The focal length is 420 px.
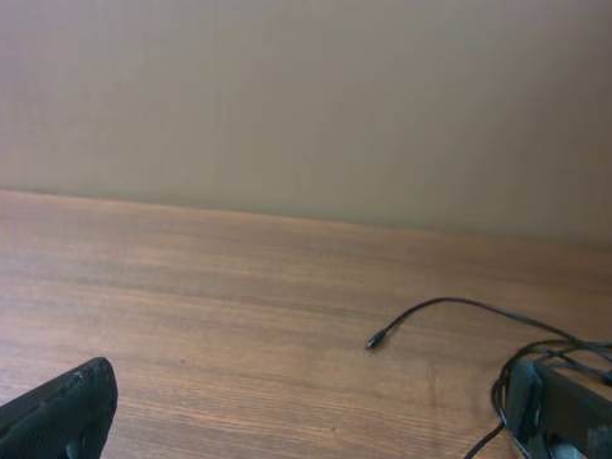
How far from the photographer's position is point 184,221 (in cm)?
61.4

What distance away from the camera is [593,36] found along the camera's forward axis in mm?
509

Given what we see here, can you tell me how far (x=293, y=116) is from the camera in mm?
596

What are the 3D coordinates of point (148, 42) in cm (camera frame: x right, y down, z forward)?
(-21.7, -25.8, 57.4)

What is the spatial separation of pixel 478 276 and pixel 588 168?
0.821ft

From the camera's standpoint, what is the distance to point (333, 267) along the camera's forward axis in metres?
0.51

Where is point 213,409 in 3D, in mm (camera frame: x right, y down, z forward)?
(-69, 136, 313)

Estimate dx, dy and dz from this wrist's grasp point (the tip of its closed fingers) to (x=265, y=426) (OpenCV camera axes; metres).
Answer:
(-0.032, 0.109, 0.207)

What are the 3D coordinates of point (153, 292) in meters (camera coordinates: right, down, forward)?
(-0.163, 0.068, 0.448)

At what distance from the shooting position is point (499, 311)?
1.458 feet

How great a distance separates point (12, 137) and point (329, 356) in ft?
2.04

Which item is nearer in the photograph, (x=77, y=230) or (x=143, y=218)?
(x=77, y=230)

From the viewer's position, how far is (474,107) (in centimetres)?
56.3

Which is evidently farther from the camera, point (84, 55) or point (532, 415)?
point (84, 55)

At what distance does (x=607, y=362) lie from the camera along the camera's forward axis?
1.236ft

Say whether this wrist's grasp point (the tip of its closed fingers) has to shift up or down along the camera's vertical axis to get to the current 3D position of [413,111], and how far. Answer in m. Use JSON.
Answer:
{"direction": "up", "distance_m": 0.200}

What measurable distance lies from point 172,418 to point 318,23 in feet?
1.59

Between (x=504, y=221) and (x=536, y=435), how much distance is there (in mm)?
605

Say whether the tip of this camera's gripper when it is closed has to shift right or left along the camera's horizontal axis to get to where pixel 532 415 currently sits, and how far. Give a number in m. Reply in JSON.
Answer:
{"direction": "right", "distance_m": 0.046}

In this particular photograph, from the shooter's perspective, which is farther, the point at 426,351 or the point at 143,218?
the point at 143,218

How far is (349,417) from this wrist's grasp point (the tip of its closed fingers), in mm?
244

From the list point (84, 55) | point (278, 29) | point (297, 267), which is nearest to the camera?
point (297, 267)

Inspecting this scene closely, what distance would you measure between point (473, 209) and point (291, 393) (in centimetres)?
43.1

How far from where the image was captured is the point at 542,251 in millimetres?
585

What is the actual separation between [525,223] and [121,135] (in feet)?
2.09

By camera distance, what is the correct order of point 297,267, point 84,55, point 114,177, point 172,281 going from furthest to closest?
1. point 114,177
2. point 84,55
3. point 297,267
4. point 172,281

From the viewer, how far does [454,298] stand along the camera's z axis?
46.2 centimetres
